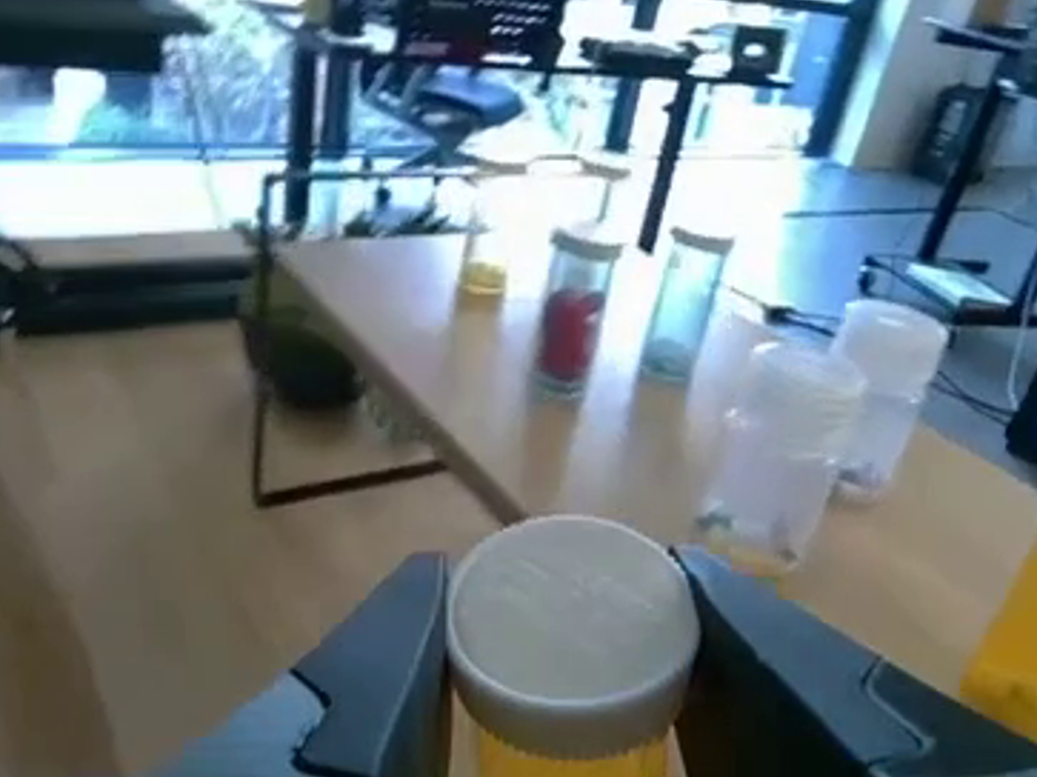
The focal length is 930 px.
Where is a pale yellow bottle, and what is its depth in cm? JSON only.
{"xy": [575, 618], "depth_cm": 9.0}
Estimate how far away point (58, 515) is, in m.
0.465
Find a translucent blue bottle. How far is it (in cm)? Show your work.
Pixel: (701, 247)
Edges: (667, 382), (704, 229)
Apparent size = sqrt((704 - 667)**2 + (382 - 229)**2) = 157 px
Actual size ~ 6.2 cm
Depth = focal length * actual size / apparent size = 930 * 6.2 / 157 = 36.7 cm
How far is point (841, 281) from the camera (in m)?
3.557
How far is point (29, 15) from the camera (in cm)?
86.4
